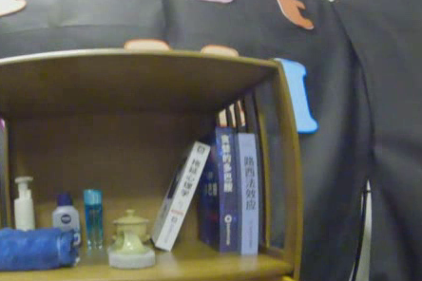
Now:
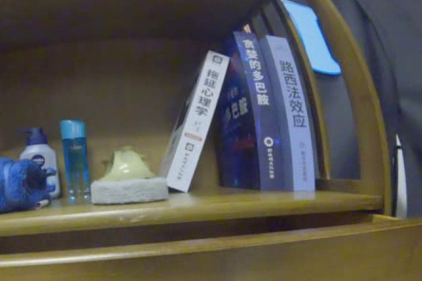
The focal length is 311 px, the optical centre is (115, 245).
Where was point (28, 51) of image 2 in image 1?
[56, 119]
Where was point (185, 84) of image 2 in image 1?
[177, 159]
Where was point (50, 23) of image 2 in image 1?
[77, 103]
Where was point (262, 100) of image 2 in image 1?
[227, 187]
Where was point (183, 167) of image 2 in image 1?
[169, 234]
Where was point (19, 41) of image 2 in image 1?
[50, 112]
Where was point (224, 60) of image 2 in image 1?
[206, 149]
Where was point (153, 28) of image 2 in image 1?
[157, 108]
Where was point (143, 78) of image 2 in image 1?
[146, 149]
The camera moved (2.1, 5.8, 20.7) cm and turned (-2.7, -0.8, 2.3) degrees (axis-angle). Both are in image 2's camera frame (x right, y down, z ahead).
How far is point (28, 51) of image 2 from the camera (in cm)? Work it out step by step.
Match in image 1: (56, 119)
Lens distortion: too large to triangulate
Depth ≈ 49.0 cm
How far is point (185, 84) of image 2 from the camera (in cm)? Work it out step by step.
Match in image 1: (177, 159)
Lens distortion: too large to triangulate
Depth ≈ 52.0 cm
